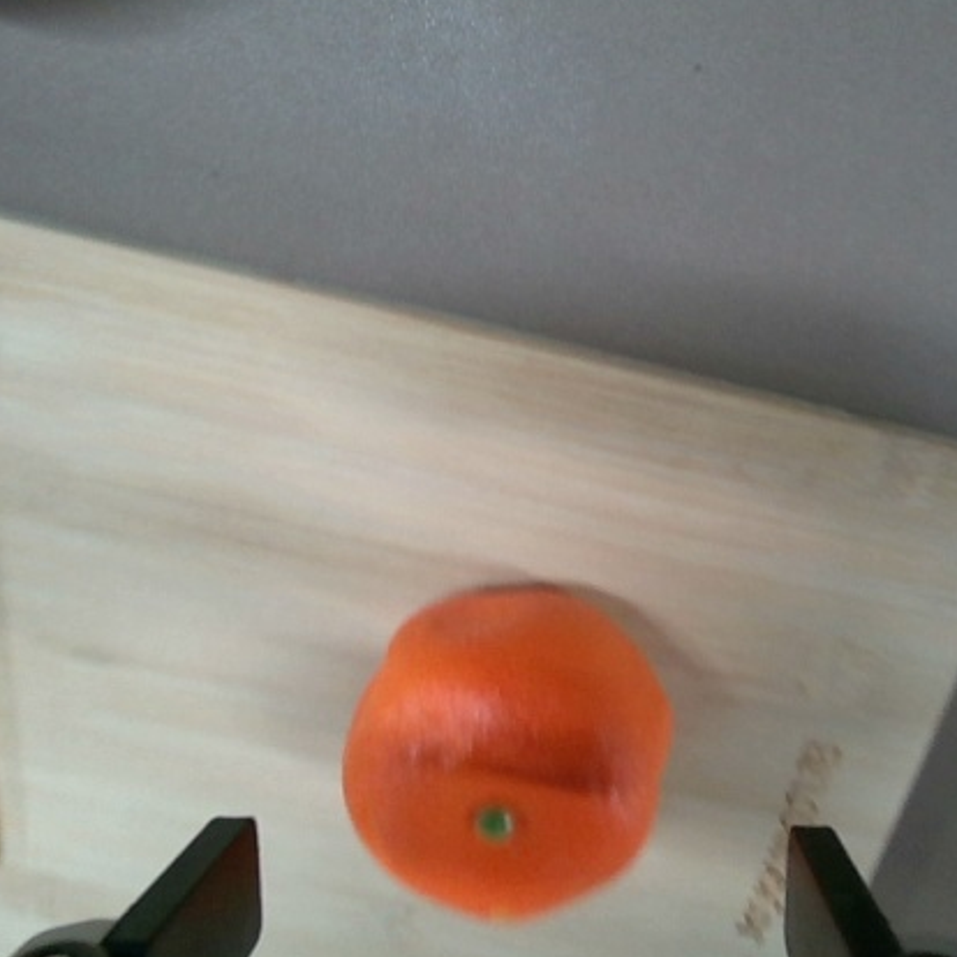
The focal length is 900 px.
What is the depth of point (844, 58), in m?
0.196
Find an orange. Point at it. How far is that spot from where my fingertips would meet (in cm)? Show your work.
Where the fingertips would meet: at (524, 873), depth ≈ 16.4 cm
Orange: at (507, 750), depth ≈ 18.2 cm
Forward = object depth − fingertip depth = 18.2 − 16.4 = 1.8 cm
Right of the fingertips ≈ -0.5 cm
Down from the fingertips ≈ -1.9 cm
Distance = √(forward² + right² + down²) = √(1.8² + (-0.5)² + (-1.9)²) = 2.7 cm
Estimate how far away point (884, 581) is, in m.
0.223
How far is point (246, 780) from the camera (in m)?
0.251
